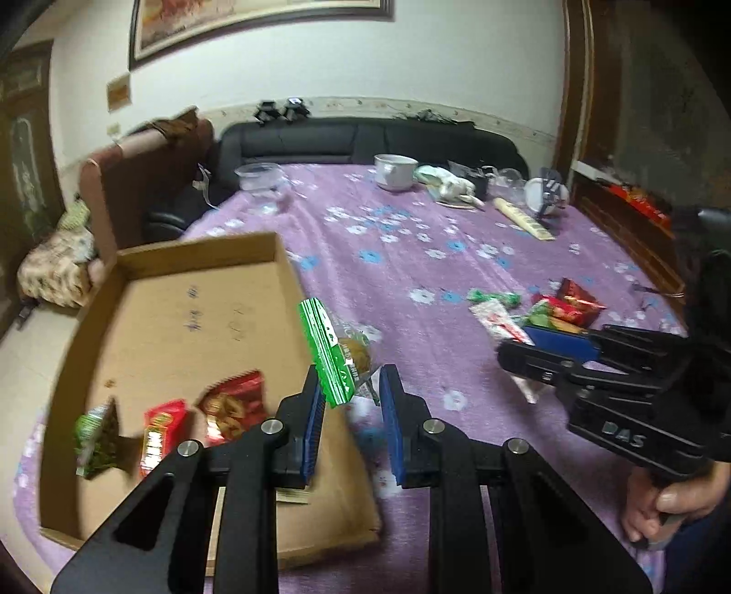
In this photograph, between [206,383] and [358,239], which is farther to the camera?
[358,239]

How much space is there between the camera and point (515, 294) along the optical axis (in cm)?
27.1

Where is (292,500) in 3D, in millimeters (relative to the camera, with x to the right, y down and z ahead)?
(-33, 111, 125)

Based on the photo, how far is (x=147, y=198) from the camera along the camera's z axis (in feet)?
3.385

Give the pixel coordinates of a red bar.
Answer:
[162, 434]

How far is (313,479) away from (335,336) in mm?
100

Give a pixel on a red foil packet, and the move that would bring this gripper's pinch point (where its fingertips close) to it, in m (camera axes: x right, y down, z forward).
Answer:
(233, 409), offset (-0.064, 0.025, 0.006)

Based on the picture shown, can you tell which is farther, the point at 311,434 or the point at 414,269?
the point at 414,269

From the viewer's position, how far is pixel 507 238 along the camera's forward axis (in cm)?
40.3

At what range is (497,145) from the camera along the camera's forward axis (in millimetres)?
1311

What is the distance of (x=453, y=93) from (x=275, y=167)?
1567 millimetres

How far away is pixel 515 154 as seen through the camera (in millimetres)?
1318

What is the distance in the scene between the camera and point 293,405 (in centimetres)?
8.9

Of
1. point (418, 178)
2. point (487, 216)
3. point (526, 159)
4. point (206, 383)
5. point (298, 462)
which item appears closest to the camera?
point (298, 462)

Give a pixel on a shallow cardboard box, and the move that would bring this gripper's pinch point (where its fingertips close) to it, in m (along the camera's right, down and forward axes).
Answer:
(183,320), offset (-0.155, -0.015, 0.097)

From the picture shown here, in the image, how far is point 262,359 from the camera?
20.7 cm

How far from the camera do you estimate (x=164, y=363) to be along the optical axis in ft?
0.614

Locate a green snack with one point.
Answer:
(96, 439)

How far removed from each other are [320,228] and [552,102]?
2083 mm

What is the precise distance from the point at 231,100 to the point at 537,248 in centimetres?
189.6

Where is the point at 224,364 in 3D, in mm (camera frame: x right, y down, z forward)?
(-98, 50, 197)
